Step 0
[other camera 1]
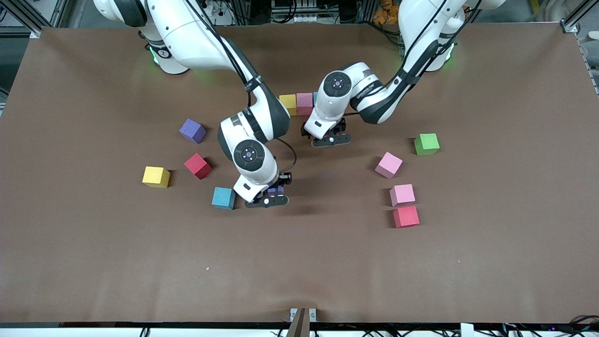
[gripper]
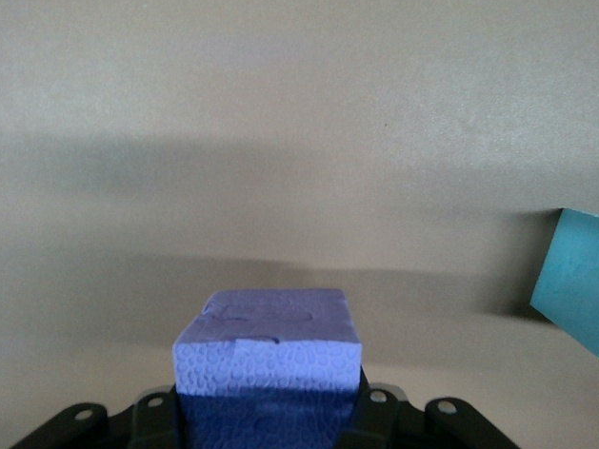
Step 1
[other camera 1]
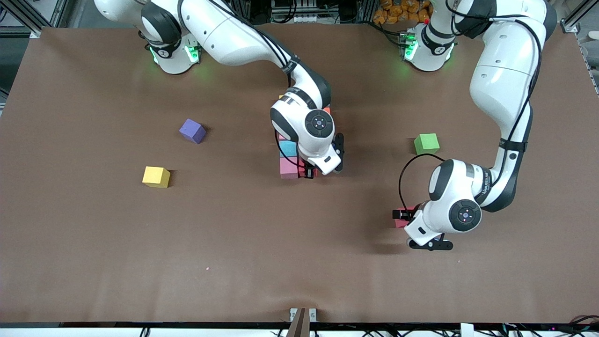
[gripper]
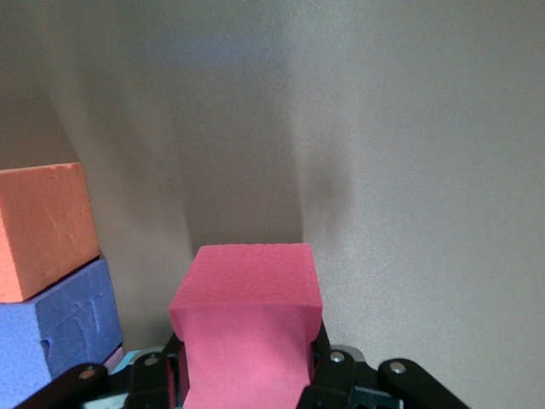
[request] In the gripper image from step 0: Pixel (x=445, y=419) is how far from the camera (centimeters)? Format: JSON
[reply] {"result_cm": 10.0}
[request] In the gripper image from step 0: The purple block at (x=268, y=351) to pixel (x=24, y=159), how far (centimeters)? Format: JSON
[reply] {"result_cm": 20.5}
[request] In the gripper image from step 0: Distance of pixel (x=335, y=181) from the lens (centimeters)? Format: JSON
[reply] {"result_cm": 21.2}
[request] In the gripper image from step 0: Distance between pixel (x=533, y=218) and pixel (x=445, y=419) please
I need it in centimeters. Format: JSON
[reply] {"result_cm": 15.6}
